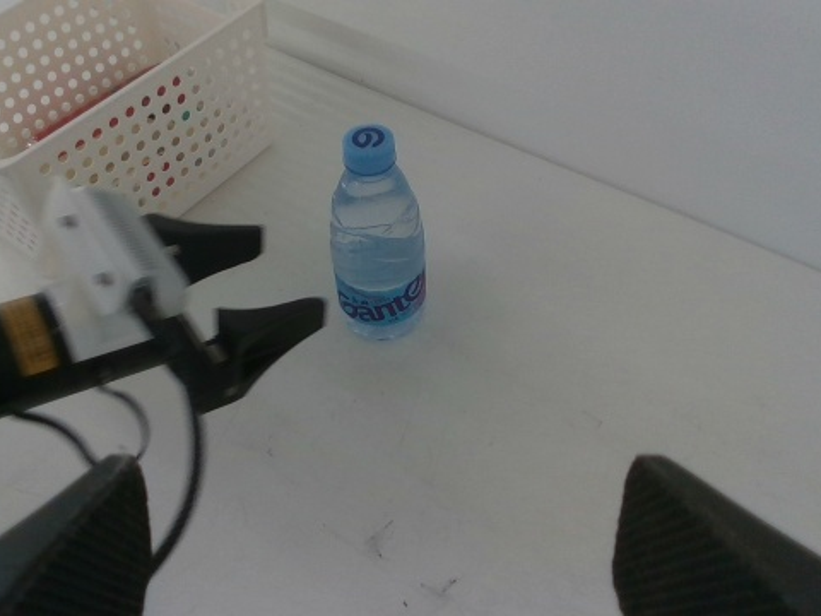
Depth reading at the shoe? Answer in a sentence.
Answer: No shoe in view, so I can't say.
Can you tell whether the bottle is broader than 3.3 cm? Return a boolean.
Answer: true
